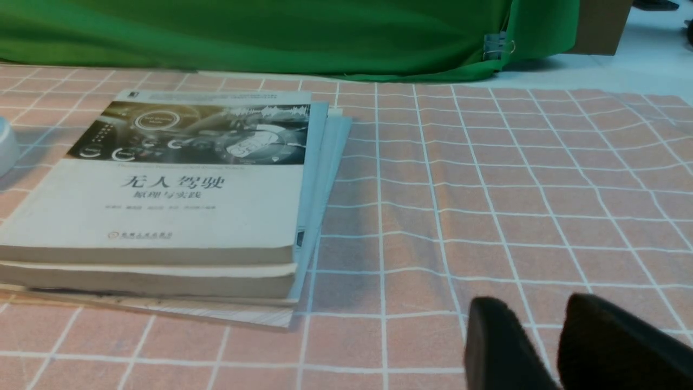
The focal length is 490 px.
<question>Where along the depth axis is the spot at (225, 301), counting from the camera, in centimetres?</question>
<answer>Around 29.7 centimetres.</answer>
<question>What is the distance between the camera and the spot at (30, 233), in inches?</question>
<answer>That's 11.0 inches.</answer>
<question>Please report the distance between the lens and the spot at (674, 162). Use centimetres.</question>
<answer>Estimated at 45.3 centimetres.</answer>
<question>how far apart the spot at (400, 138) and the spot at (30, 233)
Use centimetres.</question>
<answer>Just about 32.5 centimetres.</answer>
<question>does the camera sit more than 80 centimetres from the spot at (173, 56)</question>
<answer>no</answer>
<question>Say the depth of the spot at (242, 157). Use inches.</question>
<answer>Roughly 13.7 inches.</answer>
